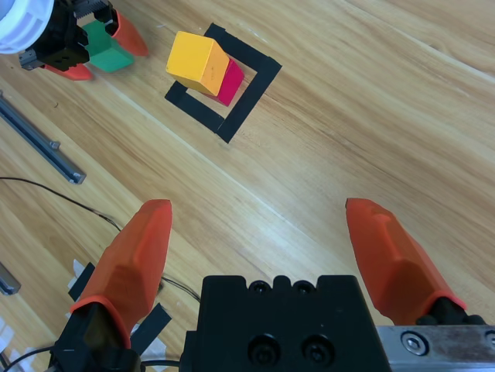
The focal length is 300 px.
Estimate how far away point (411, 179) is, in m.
0.289
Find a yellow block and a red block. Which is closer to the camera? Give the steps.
Yellow block: at (198, 62), depth: about 26.5 cm
Red block: at (234, 75), depth: about 31.5 cm
Compare the depths: 26.5 < 31.5
Closer: yellow block
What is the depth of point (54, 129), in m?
0.411
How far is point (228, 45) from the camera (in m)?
0.344
